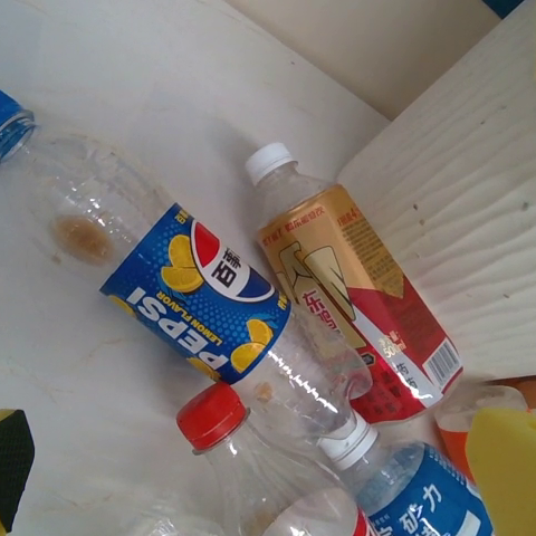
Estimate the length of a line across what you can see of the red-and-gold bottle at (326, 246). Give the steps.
Actual span ≈ 17.8 cm
Endpoints: (267, 147), (424, 410)
Span in the image = √((424 - 267)² + (410 - 147)²) = 306 px
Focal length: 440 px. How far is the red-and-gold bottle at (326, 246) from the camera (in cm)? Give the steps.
Depth = focal length × actual span / span in the image = 440 × 17.8 / 306 = 25.6 cm
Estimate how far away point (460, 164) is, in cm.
24.3
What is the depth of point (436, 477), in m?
0.226
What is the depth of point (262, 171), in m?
0.273
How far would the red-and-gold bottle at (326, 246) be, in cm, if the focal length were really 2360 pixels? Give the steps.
Depth = focal length × actual span / span in the image = 2360 × 17.8 / 306 = 137.3 cm
